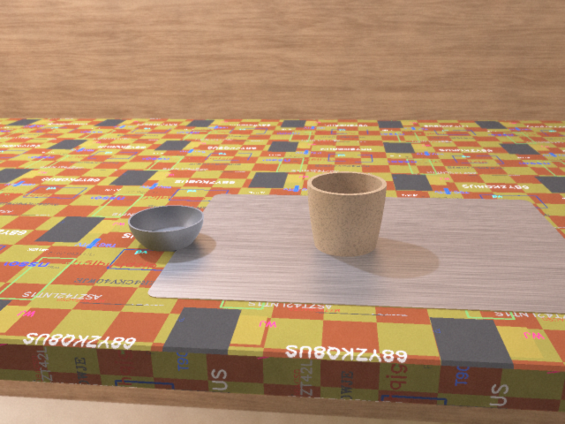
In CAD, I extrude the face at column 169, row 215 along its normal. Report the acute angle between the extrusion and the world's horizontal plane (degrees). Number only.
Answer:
22
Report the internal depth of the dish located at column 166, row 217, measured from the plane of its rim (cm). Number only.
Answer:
1.6
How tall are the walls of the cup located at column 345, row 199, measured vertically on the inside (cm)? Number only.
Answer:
4.8
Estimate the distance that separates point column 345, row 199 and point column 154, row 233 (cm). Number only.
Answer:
14.5
